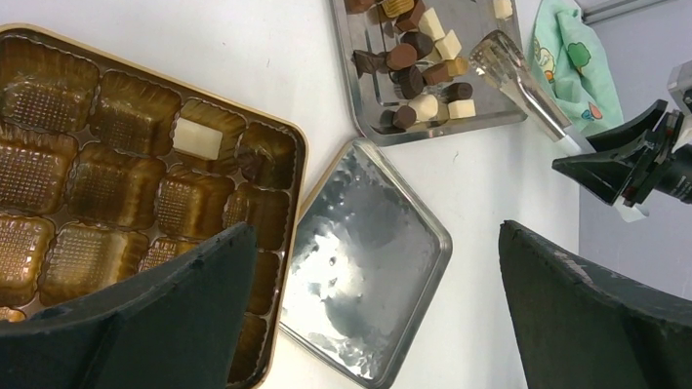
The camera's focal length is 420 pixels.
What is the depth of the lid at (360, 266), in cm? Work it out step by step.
Real size ≈ 18.8 cm
Edge pixels: (319, 357), (401, 179)
Size in the image = √((401 − 319)² + (357 − 179)²) = 196 px
Depth = focal length × real size / size in the image = 420 × 18.8 / 196 = 40.3 cm
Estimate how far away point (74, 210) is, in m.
0.24
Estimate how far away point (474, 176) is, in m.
0.54
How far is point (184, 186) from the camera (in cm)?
28.4
